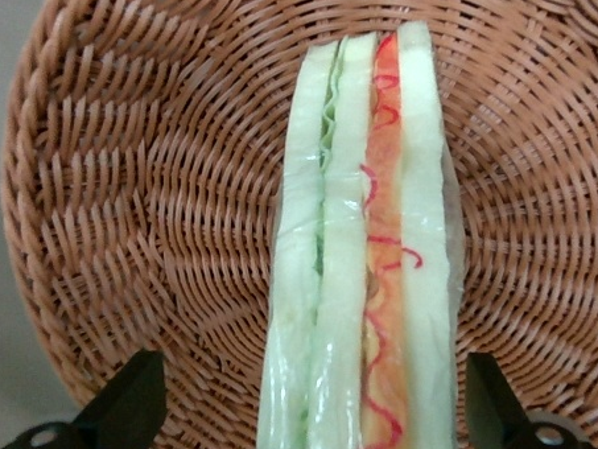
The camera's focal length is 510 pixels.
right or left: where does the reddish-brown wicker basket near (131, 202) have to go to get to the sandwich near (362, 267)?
right

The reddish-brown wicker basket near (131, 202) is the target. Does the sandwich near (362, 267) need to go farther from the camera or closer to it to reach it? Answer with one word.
farther

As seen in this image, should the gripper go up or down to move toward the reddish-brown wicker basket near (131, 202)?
up

